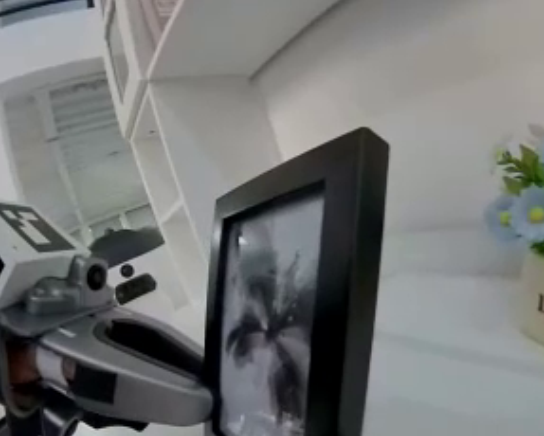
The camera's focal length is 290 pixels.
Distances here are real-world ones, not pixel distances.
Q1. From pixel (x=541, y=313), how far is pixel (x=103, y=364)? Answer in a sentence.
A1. The distance is about 30.7 cm.

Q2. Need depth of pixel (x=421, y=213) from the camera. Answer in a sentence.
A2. That's 44.6 cm.

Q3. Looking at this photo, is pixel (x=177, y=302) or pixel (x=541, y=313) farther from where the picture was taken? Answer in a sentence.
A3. Pixel (x=177, y=302) is more distant.

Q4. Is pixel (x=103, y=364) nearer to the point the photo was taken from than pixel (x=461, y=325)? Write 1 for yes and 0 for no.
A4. 1

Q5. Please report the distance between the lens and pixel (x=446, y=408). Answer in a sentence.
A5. It's 15.4 cm away.

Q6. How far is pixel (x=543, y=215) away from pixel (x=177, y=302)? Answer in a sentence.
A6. That's roughly 123.8 cm.

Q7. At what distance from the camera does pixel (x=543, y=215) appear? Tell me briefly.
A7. Estimated at 14.0 cm.

